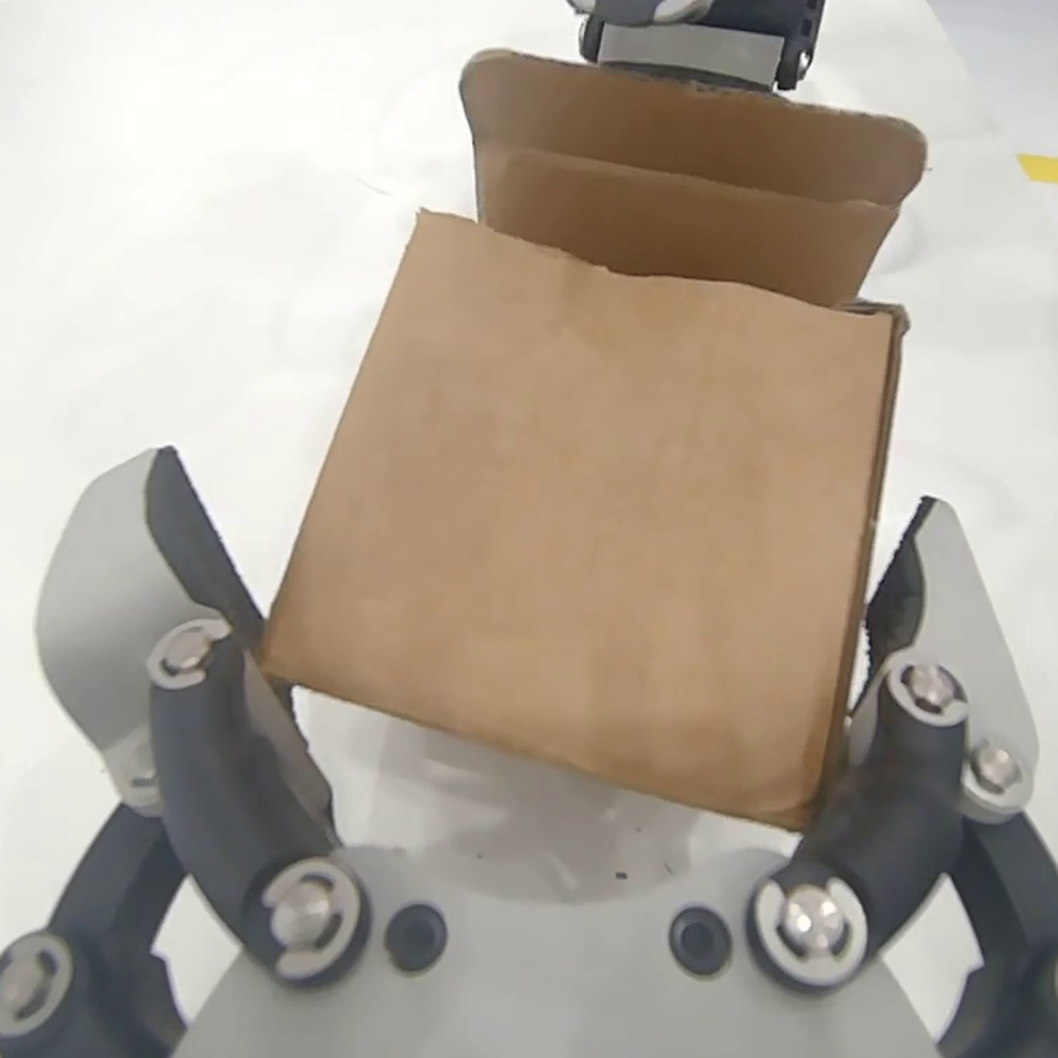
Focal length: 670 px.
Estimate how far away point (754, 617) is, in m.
0.101
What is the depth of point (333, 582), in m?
0.104
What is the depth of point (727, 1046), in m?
0.050
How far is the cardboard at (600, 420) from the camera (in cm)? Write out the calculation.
Real size ~ 8.9 cm
Opposite edges: (361, 367), (878, 482)
Size in the image = sqrt((878 - 361)**2 + (482 - 367)**2) = 530 px
Distance from the camera = focal length * real size / size in the image = 670 * 8.9 / 530 = 11.3 cm
